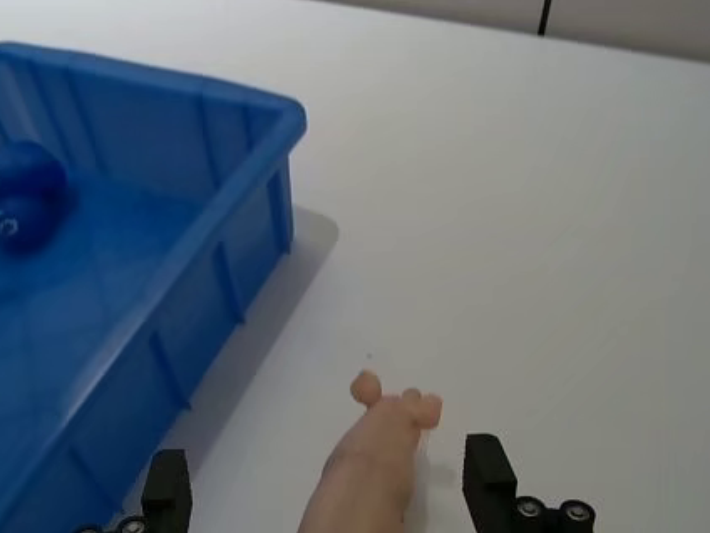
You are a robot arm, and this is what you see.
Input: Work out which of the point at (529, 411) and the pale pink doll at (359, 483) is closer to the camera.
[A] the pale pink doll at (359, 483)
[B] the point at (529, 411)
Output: A
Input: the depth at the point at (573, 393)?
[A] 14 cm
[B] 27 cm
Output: B
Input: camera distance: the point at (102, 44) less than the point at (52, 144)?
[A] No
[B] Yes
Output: A
